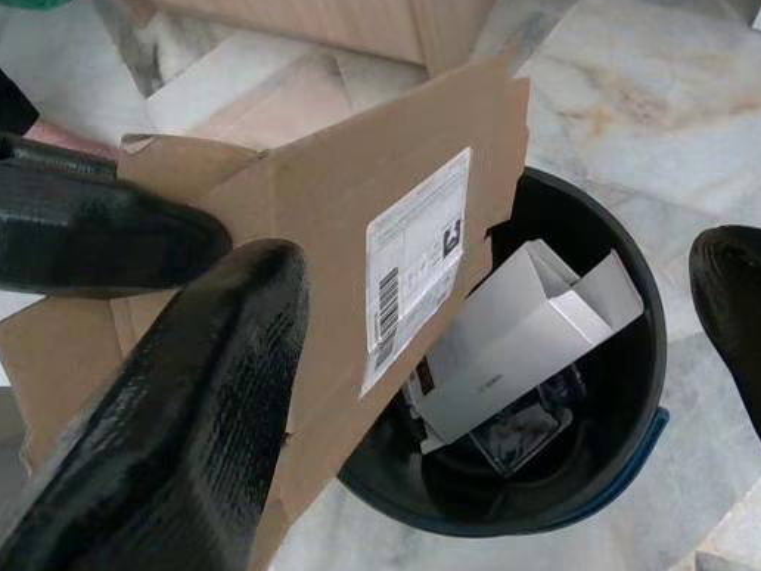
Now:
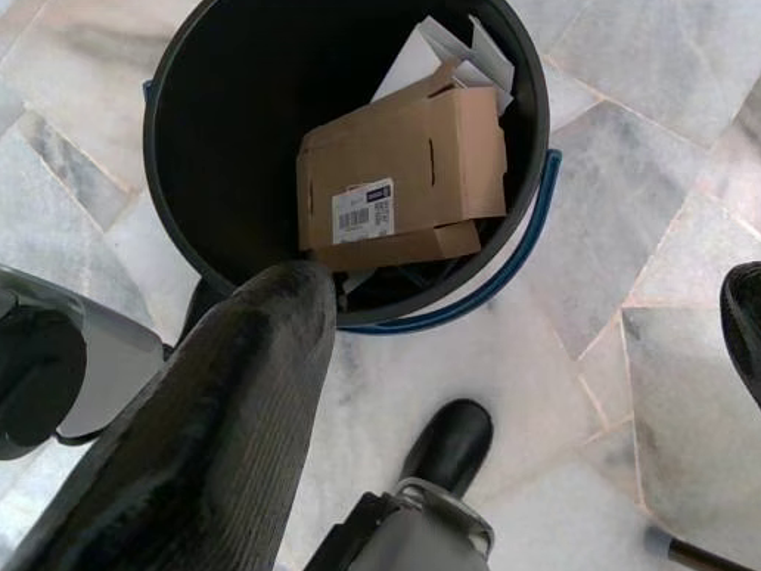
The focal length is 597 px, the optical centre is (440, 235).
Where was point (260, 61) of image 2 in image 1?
hidden
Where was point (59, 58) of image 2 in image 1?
hidden
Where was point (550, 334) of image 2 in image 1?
[615, 556]
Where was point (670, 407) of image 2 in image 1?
out of view
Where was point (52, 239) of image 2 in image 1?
hidden
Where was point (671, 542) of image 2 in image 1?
out of view
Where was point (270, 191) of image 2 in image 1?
hidden
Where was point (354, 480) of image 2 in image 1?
out of view
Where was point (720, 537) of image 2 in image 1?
out of view
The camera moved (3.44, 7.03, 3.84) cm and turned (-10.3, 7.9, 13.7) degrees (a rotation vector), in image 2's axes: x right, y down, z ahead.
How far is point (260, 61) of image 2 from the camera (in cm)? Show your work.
In image 1: hidden, so can't triangulate
Estimated depth ≈ 49.6 cm
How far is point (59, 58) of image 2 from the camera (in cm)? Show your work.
In image 1: hidden, so can't triangulate
Estimated depth ≈ 75.9 cm
